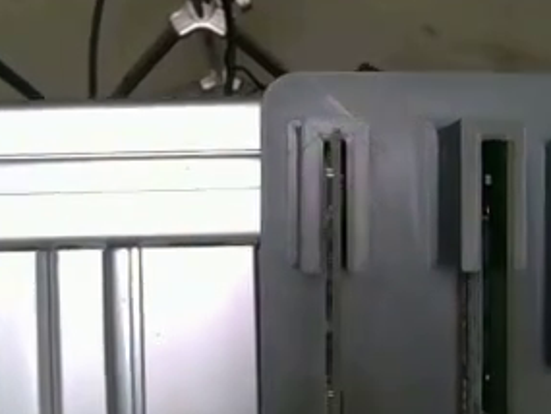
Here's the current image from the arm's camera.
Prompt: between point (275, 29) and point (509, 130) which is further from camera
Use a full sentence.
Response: Comparing how far point (275, 29) and point (509, 130) are from the camera, the farther is point (275, 29).

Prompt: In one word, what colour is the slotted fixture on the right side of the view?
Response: Grey

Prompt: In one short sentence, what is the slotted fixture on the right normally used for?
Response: It is used to hold thin items upright in its slots.

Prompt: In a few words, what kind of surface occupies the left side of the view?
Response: A shiny, grooved metallic surface

